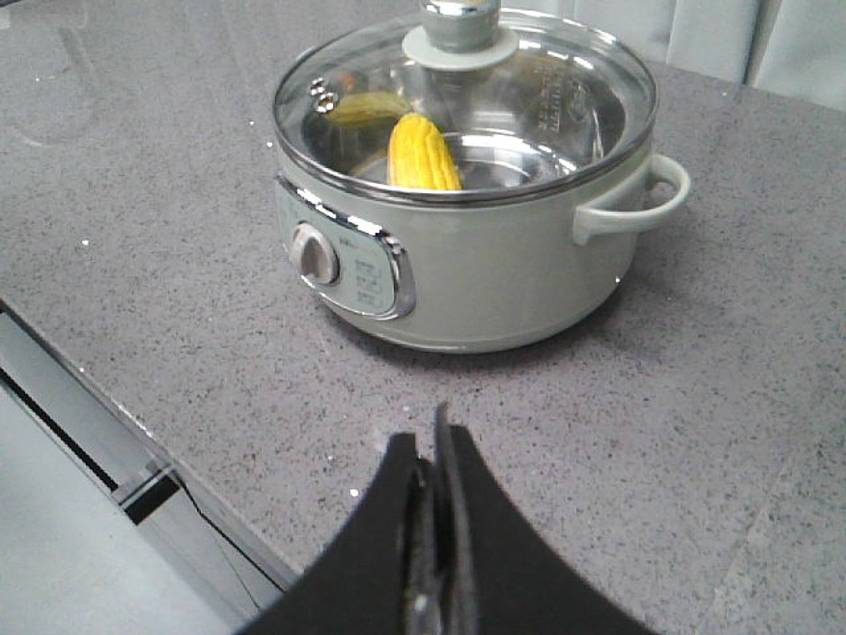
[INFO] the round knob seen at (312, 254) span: 1.5 in
